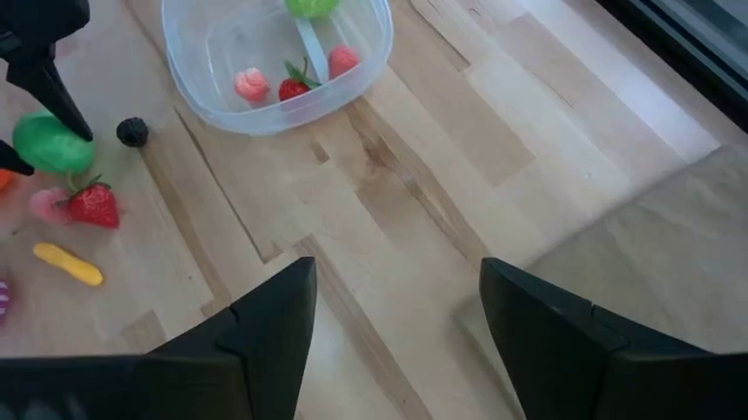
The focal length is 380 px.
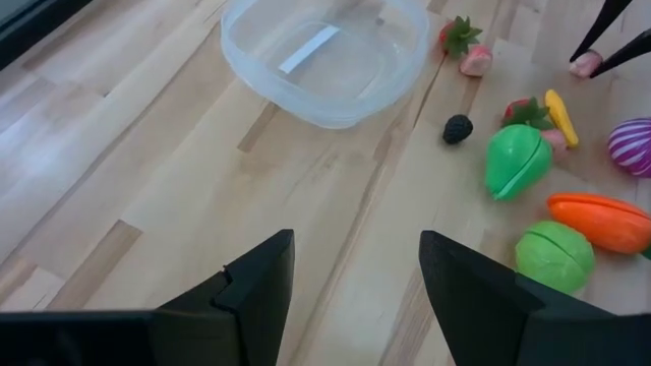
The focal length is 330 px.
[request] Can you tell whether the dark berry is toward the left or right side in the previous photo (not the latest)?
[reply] Left.
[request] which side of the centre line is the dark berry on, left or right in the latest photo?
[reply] Right.
